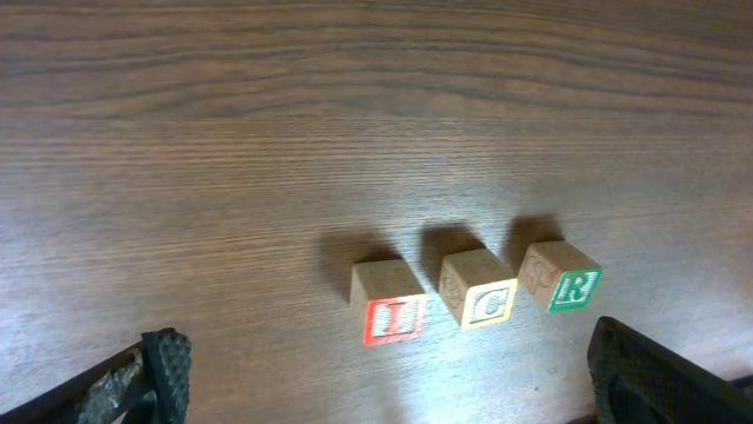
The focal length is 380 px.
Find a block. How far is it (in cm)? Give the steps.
Position in the image: (477, 278)
Edges: (440, 295), (516, 281)
Size in the image = √((516 − 440)² + (295 − 281)²) = 77 px
Actual size ≈ 4.3 cm
Depth = focal length × actual size / size in the image = 380 × 4.3 / 77 = 21.2 cm
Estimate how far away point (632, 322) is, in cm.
31.1
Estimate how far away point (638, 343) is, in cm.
7.4
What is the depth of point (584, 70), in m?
0.188
